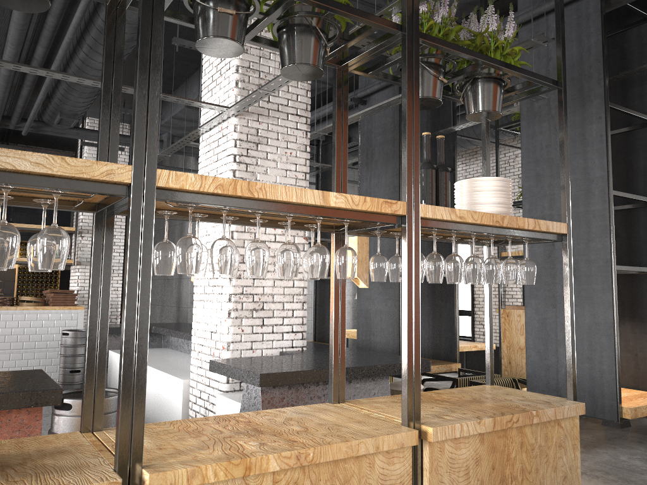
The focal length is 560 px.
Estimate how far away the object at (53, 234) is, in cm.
186.3
